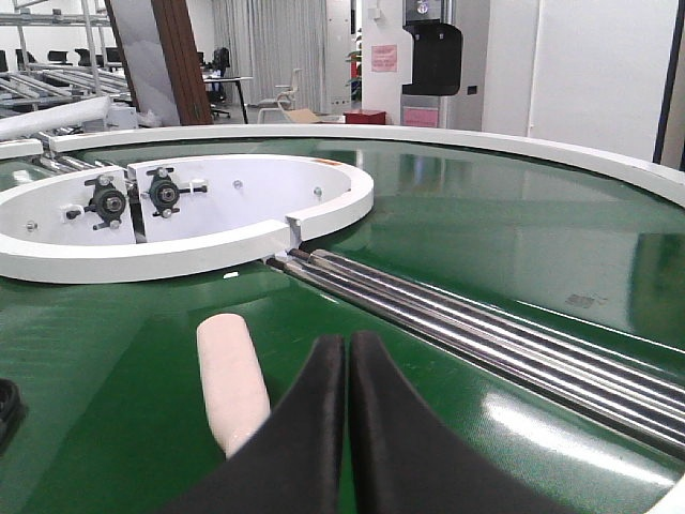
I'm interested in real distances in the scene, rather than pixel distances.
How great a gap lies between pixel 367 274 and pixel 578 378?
274mm

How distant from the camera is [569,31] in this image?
3.134m

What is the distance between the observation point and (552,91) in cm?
329.1

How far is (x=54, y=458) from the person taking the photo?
361 mm

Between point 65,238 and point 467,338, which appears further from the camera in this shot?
point 65,238

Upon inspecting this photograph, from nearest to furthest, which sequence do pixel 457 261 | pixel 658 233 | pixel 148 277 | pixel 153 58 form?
pixel 148 277
pixel 457 261
pixel 658 233
pixel 153 58

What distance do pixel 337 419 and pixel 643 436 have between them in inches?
13.99

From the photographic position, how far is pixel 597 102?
309.6 centimetres

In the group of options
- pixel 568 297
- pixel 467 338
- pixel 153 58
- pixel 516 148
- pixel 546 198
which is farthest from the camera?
pixel 153 58

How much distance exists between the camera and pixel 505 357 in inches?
18.15

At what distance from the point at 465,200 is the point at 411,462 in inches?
35.74

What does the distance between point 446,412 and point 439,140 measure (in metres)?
1.192

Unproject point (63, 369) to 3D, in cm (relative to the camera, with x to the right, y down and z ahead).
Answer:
(-24.0, 11.3, 46.1)

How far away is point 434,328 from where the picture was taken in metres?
0.512

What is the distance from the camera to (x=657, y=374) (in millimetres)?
433

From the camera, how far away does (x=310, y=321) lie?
52.9cm

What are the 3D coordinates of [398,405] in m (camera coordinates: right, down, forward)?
(0.009, 0.027, 0.086)

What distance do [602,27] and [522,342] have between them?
3.094 m

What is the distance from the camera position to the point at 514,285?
0.607 meters

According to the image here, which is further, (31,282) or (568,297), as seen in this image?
(31,282)

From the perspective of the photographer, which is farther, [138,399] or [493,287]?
[493,287]

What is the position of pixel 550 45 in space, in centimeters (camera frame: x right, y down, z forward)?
(126.0, -117.1, 324.1)

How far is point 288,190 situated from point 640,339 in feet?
2.544
